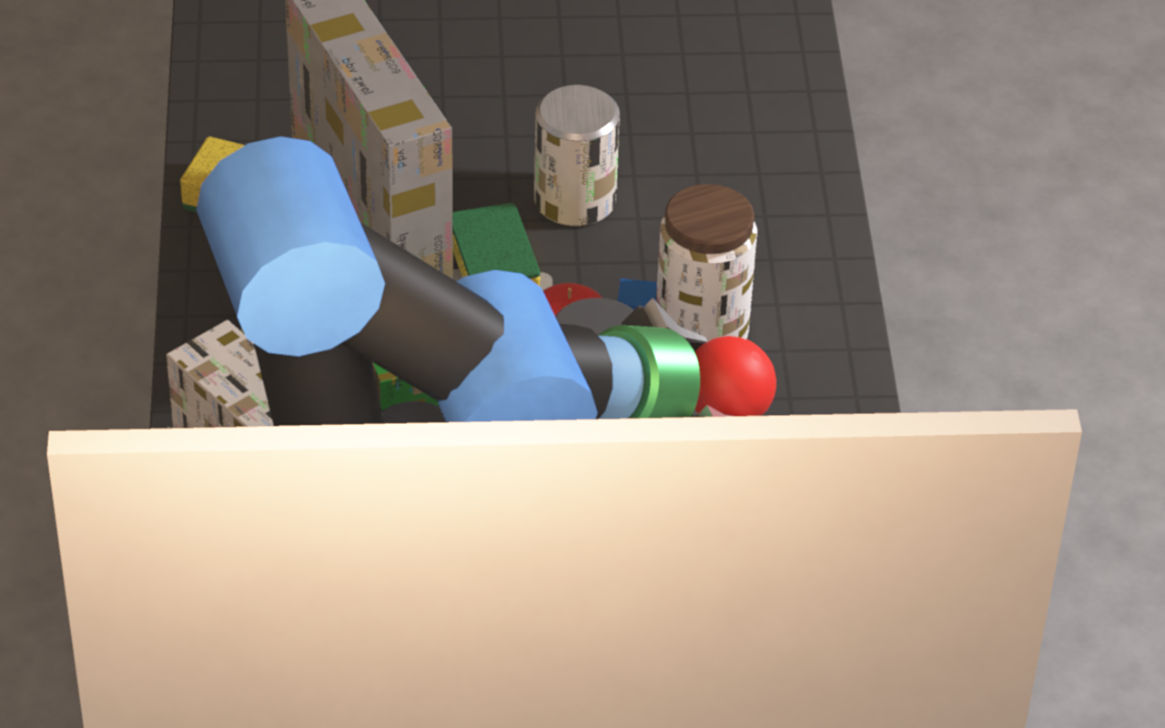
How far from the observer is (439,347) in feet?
7.278

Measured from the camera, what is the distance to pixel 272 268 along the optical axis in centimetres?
213.1

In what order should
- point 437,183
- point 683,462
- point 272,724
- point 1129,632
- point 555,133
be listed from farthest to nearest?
point 1129,632, point 555,133, point 437,183, point 272,724, point 683,462

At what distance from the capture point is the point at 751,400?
7.926 feet

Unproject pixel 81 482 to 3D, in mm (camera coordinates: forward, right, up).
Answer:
(2081, -318, -75)

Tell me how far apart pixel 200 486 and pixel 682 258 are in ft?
2.466

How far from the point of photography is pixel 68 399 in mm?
3692

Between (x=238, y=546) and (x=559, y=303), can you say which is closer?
(x=238, y=546)

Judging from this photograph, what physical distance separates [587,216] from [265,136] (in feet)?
1.048

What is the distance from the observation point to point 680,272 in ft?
9.047

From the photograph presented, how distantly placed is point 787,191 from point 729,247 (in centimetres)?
26.5

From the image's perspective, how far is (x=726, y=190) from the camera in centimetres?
277.4

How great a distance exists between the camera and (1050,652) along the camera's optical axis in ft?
11.373

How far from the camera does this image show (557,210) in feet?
9.618

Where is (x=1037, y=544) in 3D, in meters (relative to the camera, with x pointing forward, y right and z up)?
(2.173, 0.301, -0.120)

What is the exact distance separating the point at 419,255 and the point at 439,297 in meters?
0.503

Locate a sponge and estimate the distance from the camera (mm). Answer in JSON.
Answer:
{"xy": [492, 242], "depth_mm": 2887}

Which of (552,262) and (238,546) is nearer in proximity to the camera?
(238,546)

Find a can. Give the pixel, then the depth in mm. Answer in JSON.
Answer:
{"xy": [576, 155], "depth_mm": 2880}
